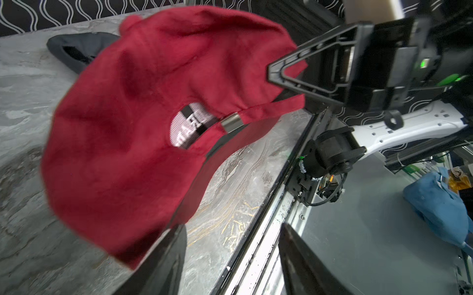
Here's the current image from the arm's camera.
If you convert top-origin pixel y to y-up coordinates using y' = height - y, which has the larger y', the silver buckle or the red cap at pixel x=137, y=75?
Answer:
the red cap
Numbering them 1 and 2 from the right in this photo, which gets number 1, the silver buckle or the red cap at pixel x=137, y=75?
Answer:
the silver buckle
When painting this scene from back to front, would the red cap at pixel x=137, y=75 be painted before the silver buckle?
Answer:
no
Assuming they are the same real size, which would fill more of this camera's frame, the red cap at pixel x=137, y=75 or the silver buckle?
Answer:
the red cap
Panning a tight window horizontally from the silver buckle toward the red cap at pixel x=137, y=75: is that a pan to the left or right?
Answer:
left
Reading the picture upward from its lower edge, which comes last, the silver buckle or the red cap at pixel x=137, y=75?
Answer:
the red cap
